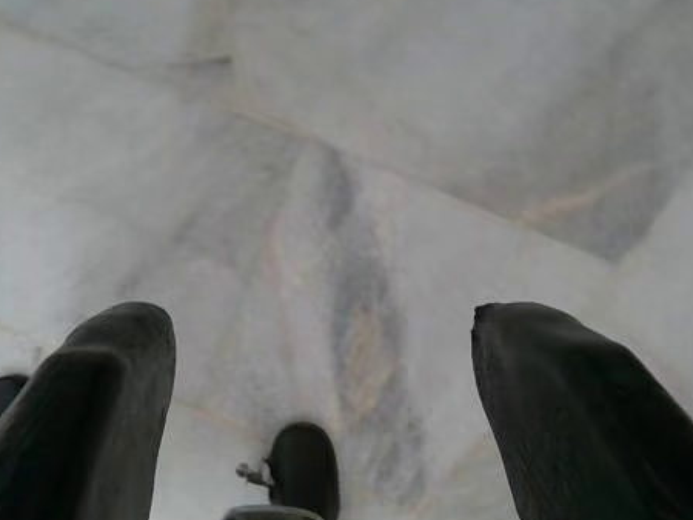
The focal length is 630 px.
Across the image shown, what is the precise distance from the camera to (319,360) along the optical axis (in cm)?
65.9

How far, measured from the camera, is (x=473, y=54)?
68.9cm

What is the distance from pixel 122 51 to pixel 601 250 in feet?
1.845

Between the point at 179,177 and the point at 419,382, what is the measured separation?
33.9 centimetres

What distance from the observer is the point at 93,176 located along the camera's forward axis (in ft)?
2.197

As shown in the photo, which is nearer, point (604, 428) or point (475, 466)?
point (604, 428)

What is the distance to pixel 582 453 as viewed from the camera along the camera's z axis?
68mm

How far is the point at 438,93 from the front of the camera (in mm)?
685

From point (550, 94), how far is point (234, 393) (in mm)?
466

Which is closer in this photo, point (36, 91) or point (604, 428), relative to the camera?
point (604, 428)

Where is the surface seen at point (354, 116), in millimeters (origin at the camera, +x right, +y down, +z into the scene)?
(8, -155, 682)

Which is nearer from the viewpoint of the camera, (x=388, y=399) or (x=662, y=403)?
(x=662, y=403)

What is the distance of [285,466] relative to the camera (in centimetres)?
62.8

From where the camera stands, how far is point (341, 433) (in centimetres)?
65.4

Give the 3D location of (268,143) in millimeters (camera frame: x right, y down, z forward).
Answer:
(-85, -125, 678)

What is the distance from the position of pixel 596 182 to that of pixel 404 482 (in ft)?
1.240

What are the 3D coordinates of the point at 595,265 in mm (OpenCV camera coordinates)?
(262, 7, 673)

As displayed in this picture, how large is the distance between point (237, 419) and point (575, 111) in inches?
19.24

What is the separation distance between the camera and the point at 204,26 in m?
0.687

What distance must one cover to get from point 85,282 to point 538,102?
0.526 m

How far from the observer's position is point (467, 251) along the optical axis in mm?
671
